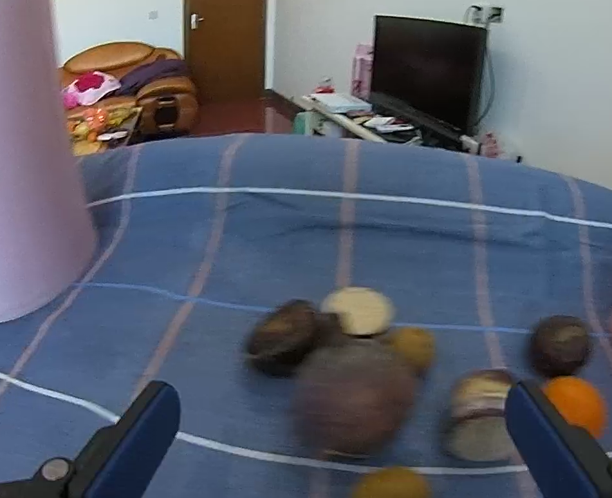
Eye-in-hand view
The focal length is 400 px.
[request] Measure how much further back the surface at <97, 93> is relative to the surface at <300, 243>. In centimeters, please.
[reply] 241.7
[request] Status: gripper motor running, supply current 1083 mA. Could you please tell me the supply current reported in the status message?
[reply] 1083 mA
[request] Looking at this photo, is the surface at <379, 455> or the surface at <381, 103> farther from where the picture was taken?
[reply] surface at <381, 103>
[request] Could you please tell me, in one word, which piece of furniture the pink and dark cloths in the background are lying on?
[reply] Sofa
[request] Tell me which of the large dark round fruit near <352, 405> and the blue checked tablecloth near <288, 244> sits nearer to the lens.
[reply] large dark round fruit
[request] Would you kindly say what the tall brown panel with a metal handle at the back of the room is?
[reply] It is a closed wooden door.
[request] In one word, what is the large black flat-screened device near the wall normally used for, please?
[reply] Watching
